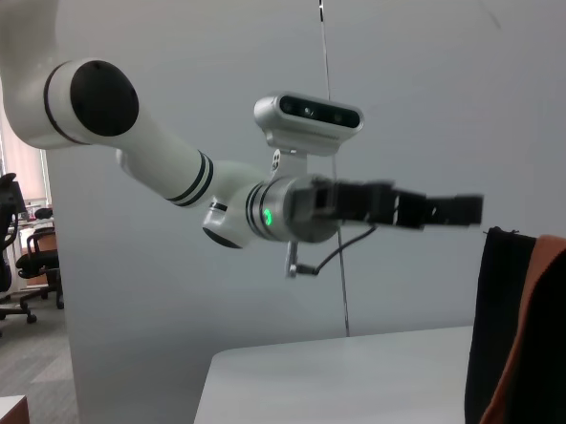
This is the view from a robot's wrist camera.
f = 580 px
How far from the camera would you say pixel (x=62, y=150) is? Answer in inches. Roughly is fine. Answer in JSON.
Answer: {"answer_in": 32}
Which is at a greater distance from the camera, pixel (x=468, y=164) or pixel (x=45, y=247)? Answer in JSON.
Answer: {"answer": "pixel (x=45, y=247)"}
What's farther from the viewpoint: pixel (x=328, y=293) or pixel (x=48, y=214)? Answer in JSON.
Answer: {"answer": "pixel (x=48, y=214)"}
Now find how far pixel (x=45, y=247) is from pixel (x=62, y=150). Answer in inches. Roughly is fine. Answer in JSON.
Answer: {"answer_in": 157}
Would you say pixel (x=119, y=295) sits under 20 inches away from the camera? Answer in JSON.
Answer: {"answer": false}
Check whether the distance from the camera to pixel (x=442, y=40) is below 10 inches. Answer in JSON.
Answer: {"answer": false}
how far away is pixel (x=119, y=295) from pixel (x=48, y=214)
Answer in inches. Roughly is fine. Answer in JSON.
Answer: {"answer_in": 167}
